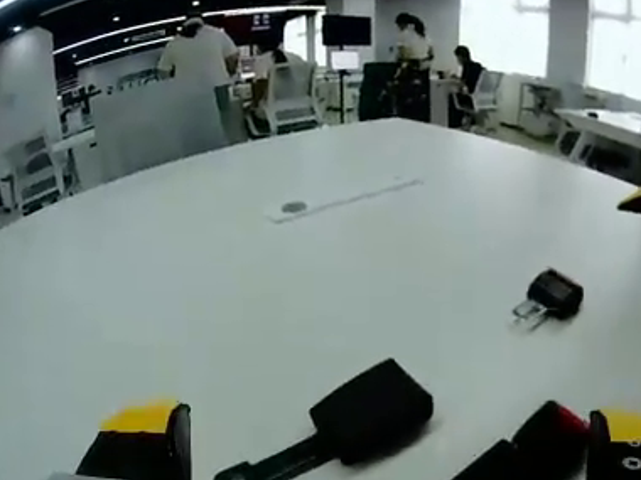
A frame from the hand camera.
Question: Find the depth of the spot at [108, 36].
A) 317.7cm B) 497.1cm
Answer: B

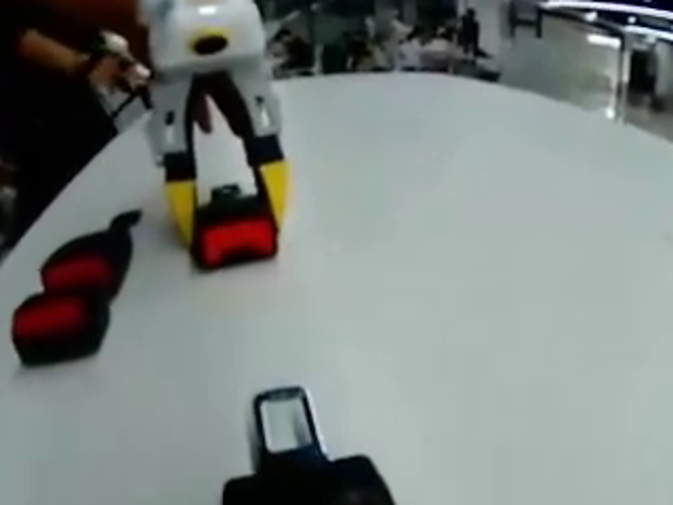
Question: Find the depth of the spot at [255, 470].
A) 13.4cm B) 28.6cm C) 19.5cm
Answer: A

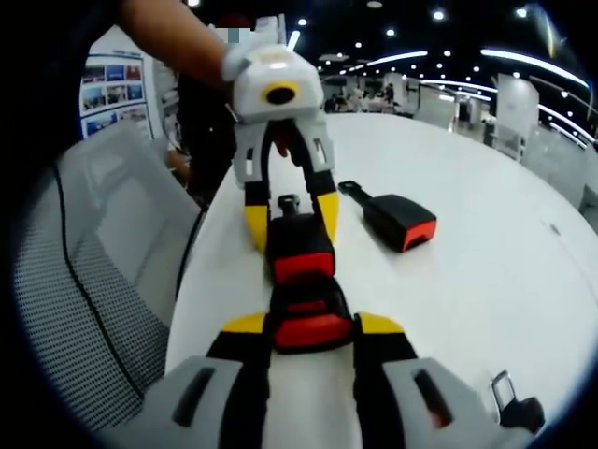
Question: Find the depth of the spot at [316, 350].
A) 6.5cm B) 10.7cm
Answer: B

